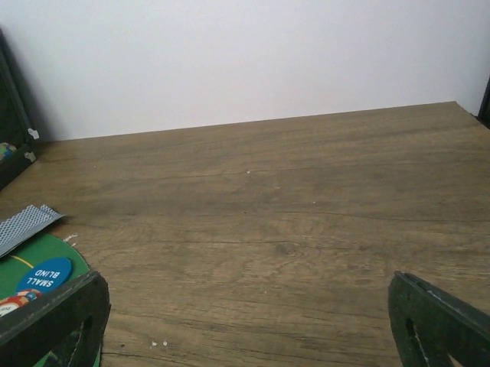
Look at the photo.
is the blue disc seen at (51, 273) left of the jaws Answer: yes
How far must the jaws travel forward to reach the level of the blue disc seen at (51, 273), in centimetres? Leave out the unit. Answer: 14.5
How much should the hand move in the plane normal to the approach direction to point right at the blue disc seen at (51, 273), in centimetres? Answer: left by 18.6, down by 12.6
